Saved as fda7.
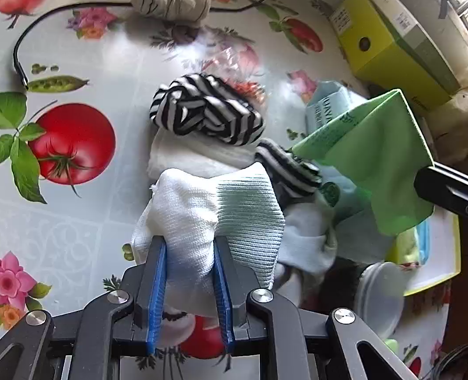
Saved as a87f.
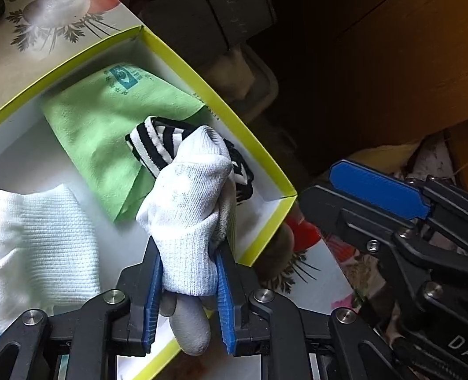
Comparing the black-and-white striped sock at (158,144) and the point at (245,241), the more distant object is the point at (245,241).
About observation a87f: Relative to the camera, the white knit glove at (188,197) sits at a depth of 10 centimeters.
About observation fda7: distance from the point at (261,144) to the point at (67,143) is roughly 14 centimeters
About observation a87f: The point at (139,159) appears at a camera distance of 14 centimeters.
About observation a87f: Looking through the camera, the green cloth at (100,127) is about 13 centimeters away.
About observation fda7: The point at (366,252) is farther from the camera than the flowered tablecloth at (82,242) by 8 centimeters.
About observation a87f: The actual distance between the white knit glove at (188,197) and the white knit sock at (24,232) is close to 7 centimeters.
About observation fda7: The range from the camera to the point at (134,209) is 18 centimeters.
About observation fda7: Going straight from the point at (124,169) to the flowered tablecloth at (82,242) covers 6 centimeters.
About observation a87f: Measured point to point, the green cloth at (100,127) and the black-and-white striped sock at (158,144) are 4 centimeters apart.
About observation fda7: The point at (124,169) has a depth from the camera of 18 centimeters.
